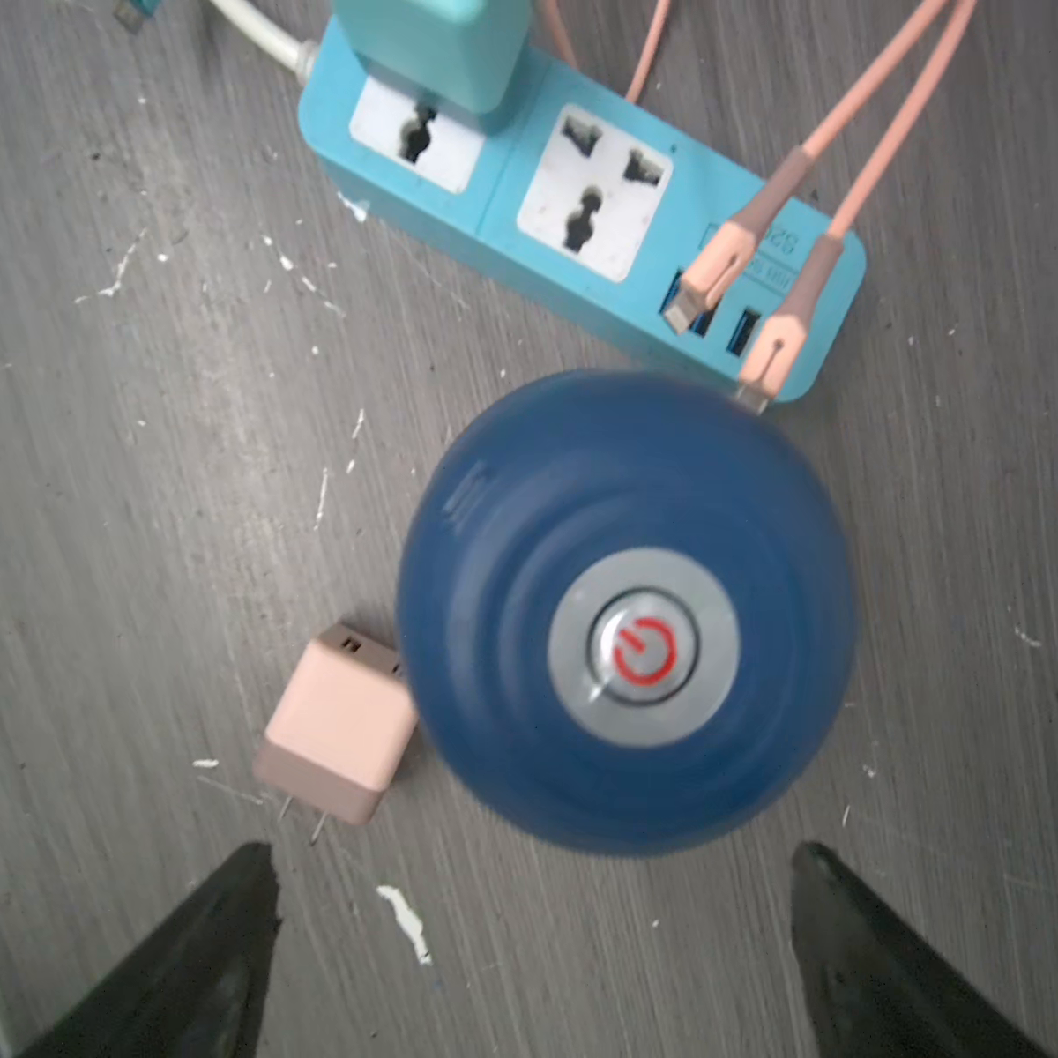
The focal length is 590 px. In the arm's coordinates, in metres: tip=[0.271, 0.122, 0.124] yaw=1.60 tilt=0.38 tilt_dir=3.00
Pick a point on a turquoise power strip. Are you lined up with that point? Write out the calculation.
Turquoise power strip: at (569, 229)
Where the gripper would land: (541, 658)
Gap right in the image ≈ 0.006 m
Gap up in the image ≈ 0.122 m
Image right, in the arm's axes = (cos(yaw), sin(yaw)) = (cos(1.60), sin(1.60)) = (-0.029, 1.000)
Image up, in the arm's axes = (-sin(yaw), cos(yaw)) = (-1.000, -0.029)
Move = gap right × image right + gap up × image up = 0.006 × (-0.029, 1.000) + 0.122 × (-1.000, -0.029) = (-0.122, 0.002) m
Goal = tip + move = (0.271, 0.122) + (-0.122, 0.002) = (0.149, 0.124) m
Distance to move = √((-0.122)² + 0.002²) = 0.122 m
Lined up (within 0.02 m)? 0.122 ≥ 0.02, so no
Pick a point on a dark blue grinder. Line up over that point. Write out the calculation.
Dark blue grinder: at (523, 551)
Where the gripper would land: (541, 658)
Gap right in the image ≈ -0.007 m
Gap up in the image ≈ 0.048 m
Image right, in the arm's axes = (cos(yaw), sin(yaw)) = (cos(1.60), sin(1.60)) = (-0.029, 1.000)
Image up, in the arm's axes = (-sin(yaw), cos(yaw)) = (-1.000, -0.029)
Move = gap right × image right + gap up × image up = -0.007 × (-0.029, 1.000) + 0.048 × (-1.000, -0.029) = (-0.048, -0.008) m
Goal = tip + move = (0.271, 0.122) + (-0.048, -0.008) = (0.223, 0.114) m
Distance to move = √((-0.048)² + (-0.008)²) = 0.049 m
Lined up before the move (within 0.02 m)? 0.049 ≥ 0.02, so no
